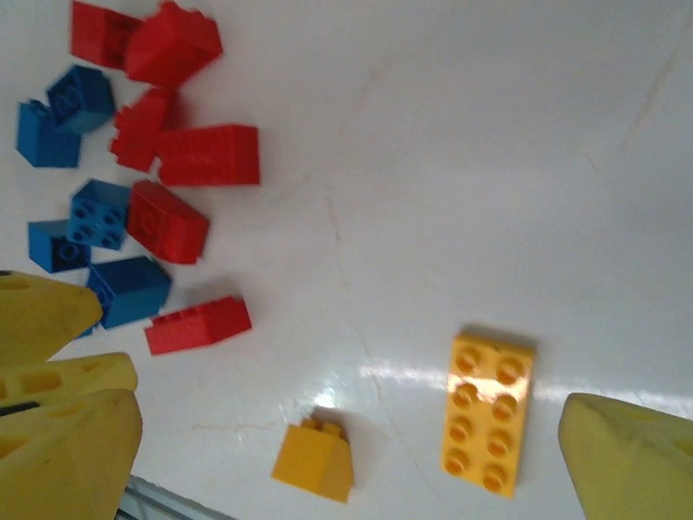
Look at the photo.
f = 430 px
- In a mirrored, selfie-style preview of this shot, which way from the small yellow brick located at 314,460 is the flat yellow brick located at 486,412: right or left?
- Left
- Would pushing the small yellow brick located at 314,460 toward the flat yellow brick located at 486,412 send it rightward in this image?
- Yes
